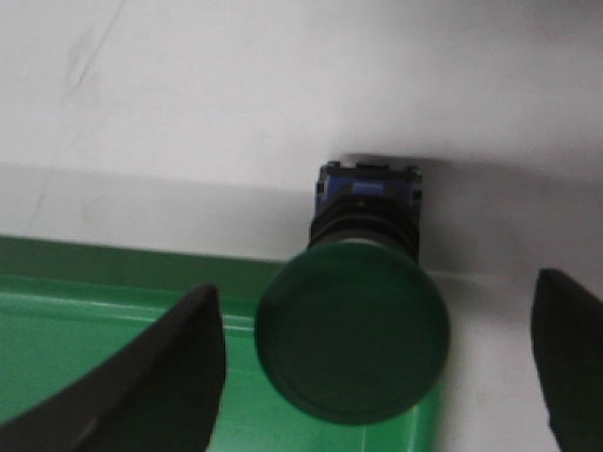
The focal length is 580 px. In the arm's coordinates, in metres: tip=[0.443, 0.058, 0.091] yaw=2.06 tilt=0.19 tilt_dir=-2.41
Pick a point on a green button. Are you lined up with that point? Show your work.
Green button: pixel (353, 318)
Where the gripper would land: (386, 322)
Gap right in the image ≈ -0.007 m
Gap up in the image ≈ 0.002 m
Image right, in the arm's axes = (cos(yaw), sin(yaw)) = (cos(2.06), sin(2.06)) = (-0.470, 0.883)
Image up, in the arm's axes = (-sin(yaw), cos(yaw)) = (-0.883, -0.470)
Move = gap right × image right + gap up × image up = -0.007 × (-0.470, 0.883) + 0.002 × (-0.883, -0.470) = (0.002, -0.007) m
New position = tip + move = (0.443, 0.058) + (0.002, -0.007) = (0.445, 0.051) m
Length of the move = √(0.002² + (-0.007)²) = 0.007 m
Lined up (within 0.02 m)? 0.007 < 0.02, so yes
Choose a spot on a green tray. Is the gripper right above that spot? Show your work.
Green tray: pixel (76, 301)
Where the gripper would land: (386, 322)
Gap right in the image ≈ -0.090 m
Gap up in the image ≈ -0.014 m, ignoring height (the point only appears above the landing spot because of the viewpoint)
Image right, in the arm's axes = (cos(yaw), sin(yaw)) = (cos(2.06), sin(2.06)) = (-0.470, 0.883)
Image up, in the arm's axes = (-sin(yaw), cos(yaw)) = (-0.883, -0.470)
Move = gap right × image right + gap up × image up = -0.090 × (-0.470, 0.883) + (-0.014) × (-0.883, -0.470) = (0.055, -0.073) m
New position = tip + move = (0.443, 0.058) + (0.055, -0.073) = (0.498, -0.015) m
Length of the move = √(0.055² + (-0.073)²) = 0.091 m
Lined up (within 0.02 m)? 0.091 ≥ 0.02, so no
